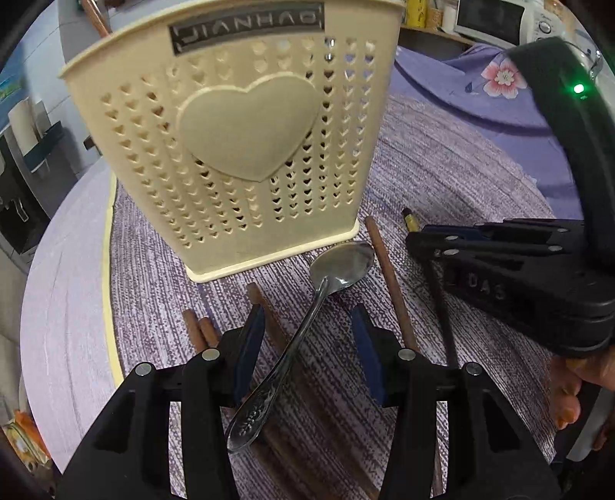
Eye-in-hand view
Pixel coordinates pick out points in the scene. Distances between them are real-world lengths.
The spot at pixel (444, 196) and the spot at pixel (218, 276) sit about 21 centimeters from each other.
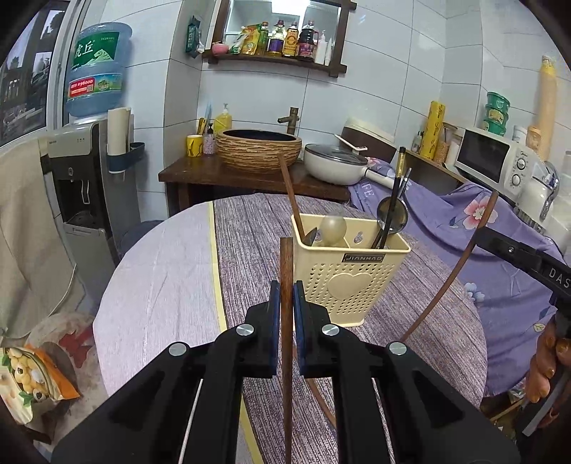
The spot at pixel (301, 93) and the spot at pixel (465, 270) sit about 114 centimeters from each other.
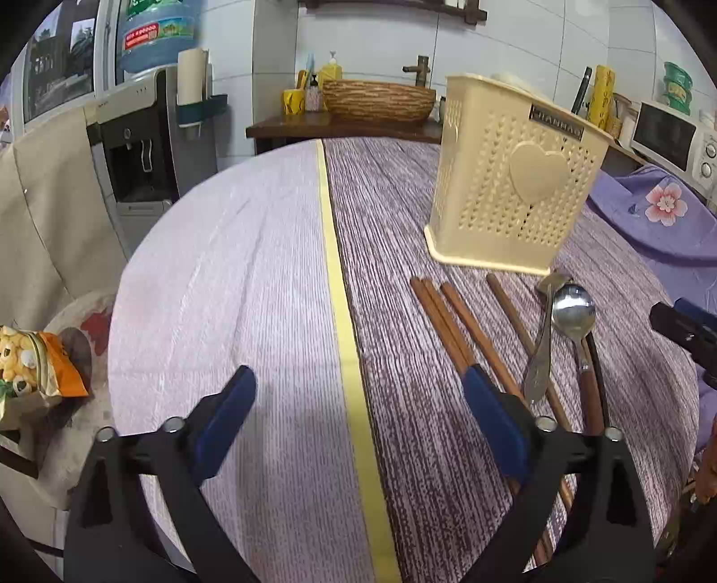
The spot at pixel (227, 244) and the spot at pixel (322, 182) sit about 16 centimeters from each other.
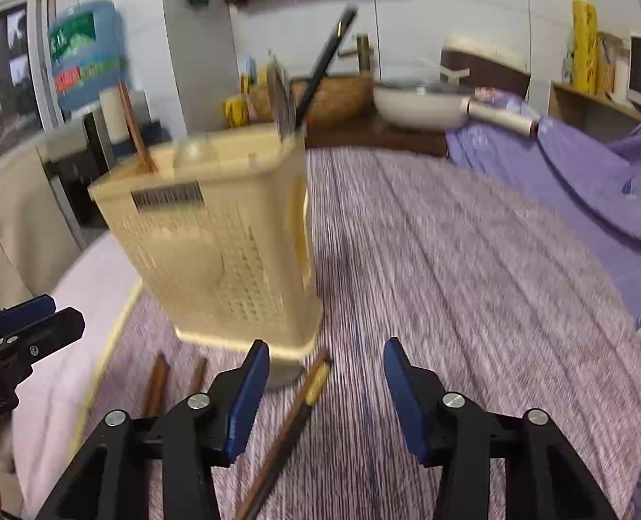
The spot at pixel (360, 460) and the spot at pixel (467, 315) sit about 15 centimeters from each other.
